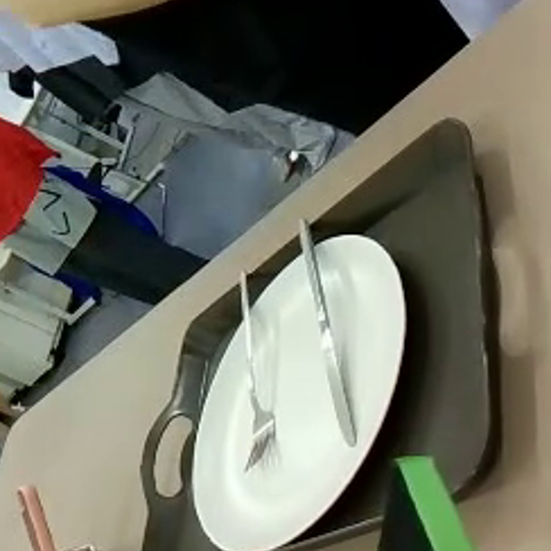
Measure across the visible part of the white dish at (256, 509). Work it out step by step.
True size ≈ 25.4 cm
Edges: (223, 550), (376, 243)
Apparent size = √((376 − 223)² + (550 − 243)²) = 343 px
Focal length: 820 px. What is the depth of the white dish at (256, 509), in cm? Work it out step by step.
Depth = focal length × true size / apparent size = 820 × 25.4 / 343 = 60.7 cm
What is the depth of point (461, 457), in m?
0.435
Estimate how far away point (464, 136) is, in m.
0.545
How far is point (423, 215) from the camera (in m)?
0.584
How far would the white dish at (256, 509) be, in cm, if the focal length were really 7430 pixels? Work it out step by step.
Depth = focal length × true size / apparent size = 7430 × 25.4 / 343 = 550.2 cm
